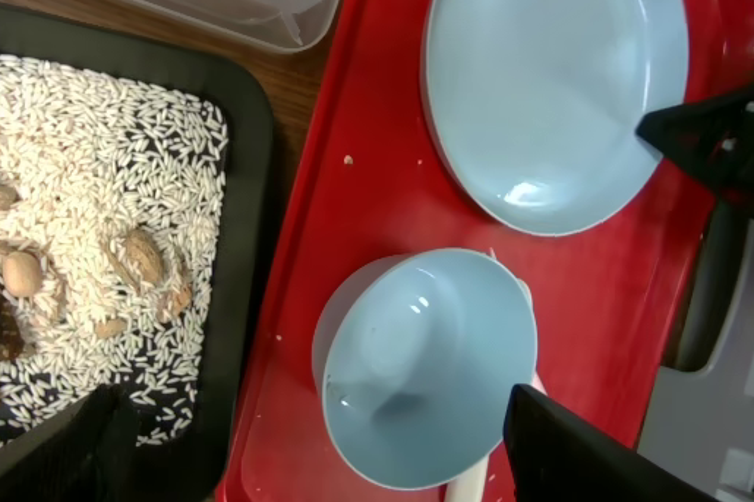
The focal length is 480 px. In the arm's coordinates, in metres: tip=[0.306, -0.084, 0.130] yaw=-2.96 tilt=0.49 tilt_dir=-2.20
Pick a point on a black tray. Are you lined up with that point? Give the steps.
Black tray: pixel (240, 183)
Spot straight below the gripper: (214, 279)
Gap right in the image ~ 0.010 m
Gap up in the image ~ 0.044 m
Image right, in the arm's axes = (cos(yaw), sin(yaw)) = (cos(-2.96), sin(-2.96)) = (-0.984, -0.181)
Image up, in the arm's axes = (-sin(yaw), cos(yaw)) = (0.181, -0.984)
Move = gap right * image right + gap up * image up = 0.010 * (-0.984, -0.181) + 0.044 * (0.181, -0.984) = (-0.002, -0.045) m
New position = tip + move = (0.306, -0.084) + (-0.002, -0.045) = (0.304, -0.129) m
Length of the move = sqrt((-0.002)**2 + (-0.045)**2) = 0.045 m
Lined up (within 0.02 m)? 0.045 >= 0.02, so no
